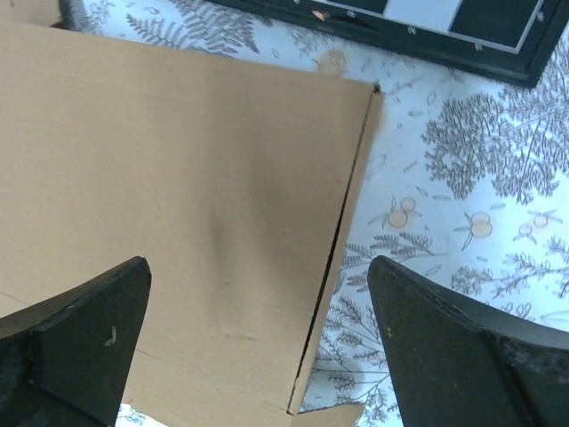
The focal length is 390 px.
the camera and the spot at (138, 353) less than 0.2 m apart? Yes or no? No.
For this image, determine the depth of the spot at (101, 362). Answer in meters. About 0.102 m.
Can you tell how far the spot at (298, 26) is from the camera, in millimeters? About 253 mm.
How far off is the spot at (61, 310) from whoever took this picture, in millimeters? About 88 mm.
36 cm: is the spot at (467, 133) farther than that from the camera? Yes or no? No.
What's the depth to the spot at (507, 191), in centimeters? About 22.9 cm.
